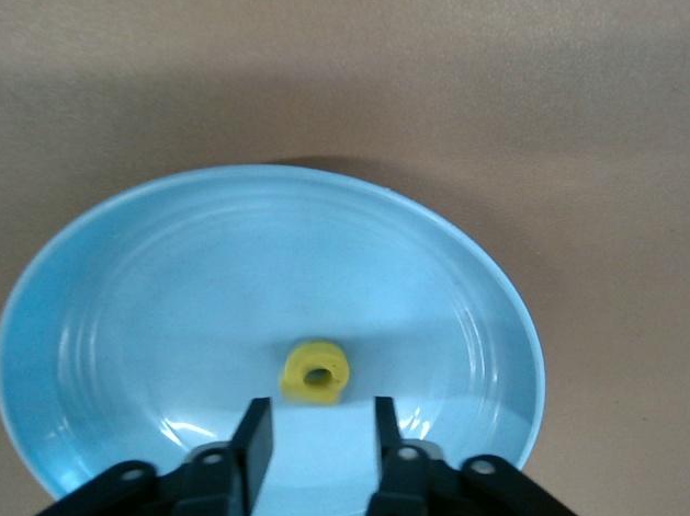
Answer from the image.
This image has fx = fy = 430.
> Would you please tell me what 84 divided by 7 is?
84 divided by 7 is 12.
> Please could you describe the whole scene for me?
A shiny light blue dish rests on a plain tan surface, with a small yellow ring-shaped object in it. Two black gripper fingers reach in from the bottom edge of the photo.
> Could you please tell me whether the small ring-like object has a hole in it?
Yes, the small ring-like object has a hole in it.
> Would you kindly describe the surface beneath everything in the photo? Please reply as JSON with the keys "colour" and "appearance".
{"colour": "tan", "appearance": "plain and mostly smooth"}
> How far does the camera sit from the blue plate near <127, 277>?
146 mm.
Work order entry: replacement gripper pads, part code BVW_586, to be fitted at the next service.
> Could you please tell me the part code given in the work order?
The part code is BVW_586.
